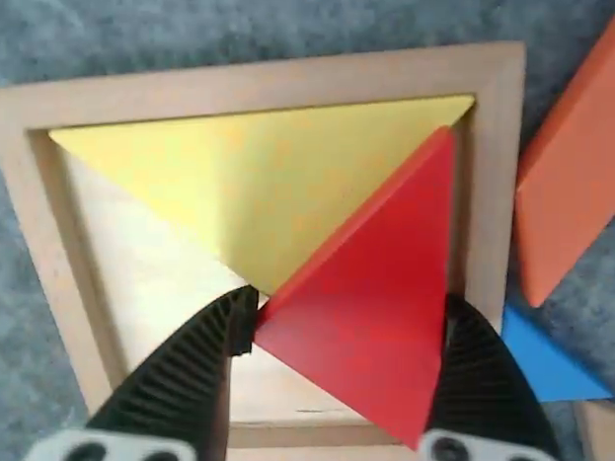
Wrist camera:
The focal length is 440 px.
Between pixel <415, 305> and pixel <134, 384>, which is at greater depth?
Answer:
pixel <415, 305>
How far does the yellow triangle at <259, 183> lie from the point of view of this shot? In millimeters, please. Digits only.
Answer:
113
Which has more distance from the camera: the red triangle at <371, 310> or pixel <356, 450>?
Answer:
pixel <356, 450>
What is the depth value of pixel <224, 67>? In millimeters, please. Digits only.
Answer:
103
